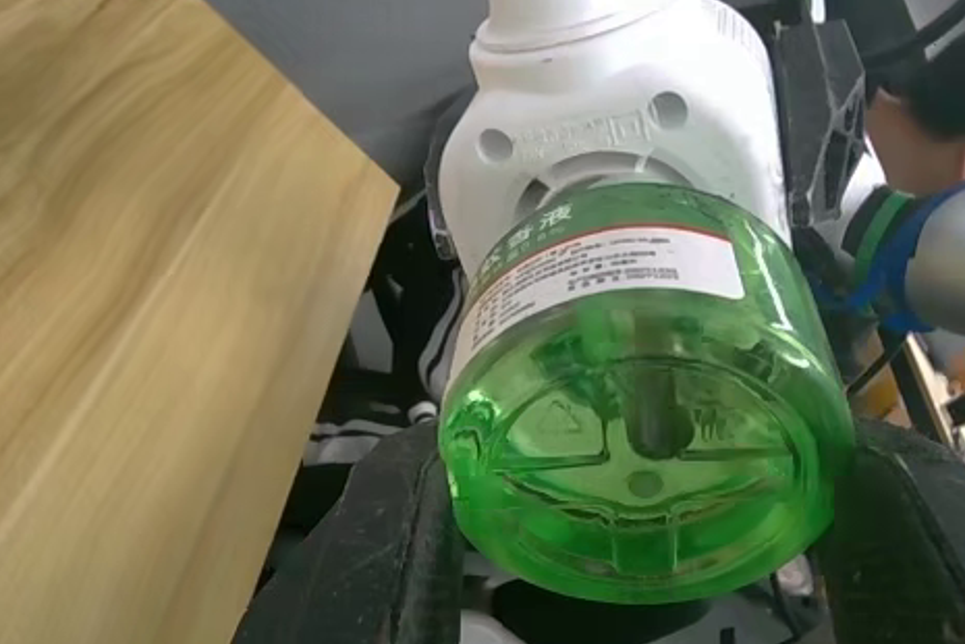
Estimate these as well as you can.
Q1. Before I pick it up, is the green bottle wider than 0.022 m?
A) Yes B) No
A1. A)

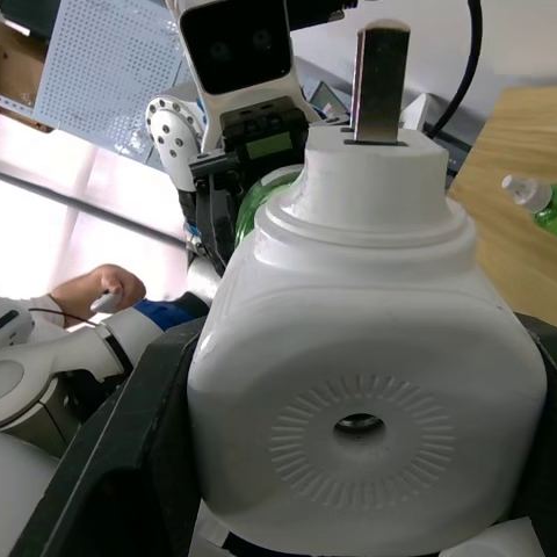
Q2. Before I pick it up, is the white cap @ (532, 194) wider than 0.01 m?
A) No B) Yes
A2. B)

